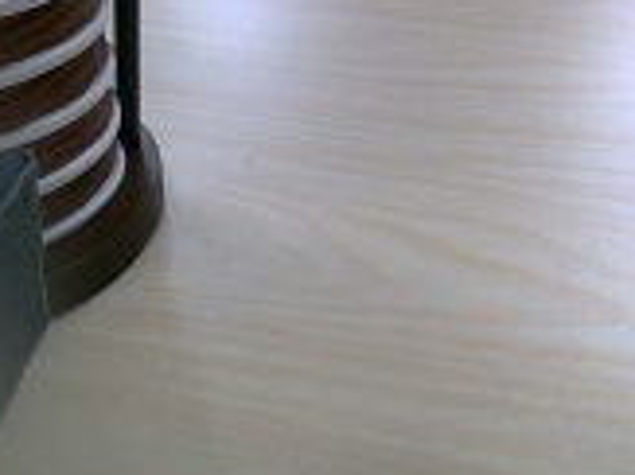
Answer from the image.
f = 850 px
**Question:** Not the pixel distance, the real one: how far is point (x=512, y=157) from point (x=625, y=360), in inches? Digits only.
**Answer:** 3.3

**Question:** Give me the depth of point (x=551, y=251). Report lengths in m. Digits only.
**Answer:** 0.220

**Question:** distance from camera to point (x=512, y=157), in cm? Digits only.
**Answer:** 25.6

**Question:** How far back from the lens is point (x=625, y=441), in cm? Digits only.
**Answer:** 17.2

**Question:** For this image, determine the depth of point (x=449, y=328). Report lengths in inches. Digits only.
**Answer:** 7.8

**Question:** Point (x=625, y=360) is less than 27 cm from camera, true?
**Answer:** Yes

